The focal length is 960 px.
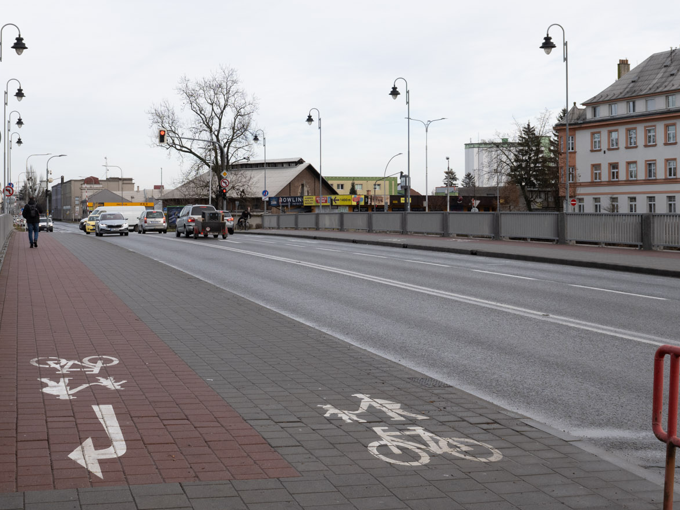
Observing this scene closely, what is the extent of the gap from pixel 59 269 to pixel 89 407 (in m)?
16.3

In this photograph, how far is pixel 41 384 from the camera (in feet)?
26.8

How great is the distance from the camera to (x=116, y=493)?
17.0 ft

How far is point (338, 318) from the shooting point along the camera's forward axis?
13.9m

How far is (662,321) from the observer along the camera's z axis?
1331cm

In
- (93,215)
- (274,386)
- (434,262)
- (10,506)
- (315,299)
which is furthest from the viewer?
(93,215)

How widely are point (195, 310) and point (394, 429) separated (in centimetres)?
761

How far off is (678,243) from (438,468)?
77.9ft

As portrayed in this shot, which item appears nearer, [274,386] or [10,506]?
[10,506]

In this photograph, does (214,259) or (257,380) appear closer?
(257,380)

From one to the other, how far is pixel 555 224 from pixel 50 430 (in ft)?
92.7

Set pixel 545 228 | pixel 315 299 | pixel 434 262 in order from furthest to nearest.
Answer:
pixel 545 228 → pixel 434 262 → pixel 315 299

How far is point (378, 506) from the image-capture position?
5.10 m

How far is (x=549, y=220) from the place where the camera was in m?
33.4

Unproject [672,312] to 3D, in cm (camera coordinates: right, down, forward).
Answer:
(485, 83, 1438)

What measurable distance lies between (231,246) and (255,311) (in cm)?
2417

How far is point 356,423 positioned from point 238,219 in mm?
61844

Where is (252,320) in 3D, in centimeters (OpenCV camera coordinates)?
(-118, 88, 1288)

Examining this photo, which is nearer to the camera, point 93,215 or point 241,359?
point 241,359

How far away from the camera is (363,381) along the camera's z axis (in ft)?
28.4

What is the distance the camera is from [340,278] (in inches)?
816

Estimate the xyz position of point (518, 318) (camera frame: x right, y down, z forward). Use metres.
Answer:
(2.49, 0.88, 13.65)

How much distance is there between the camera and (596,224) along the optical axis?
31584 mm
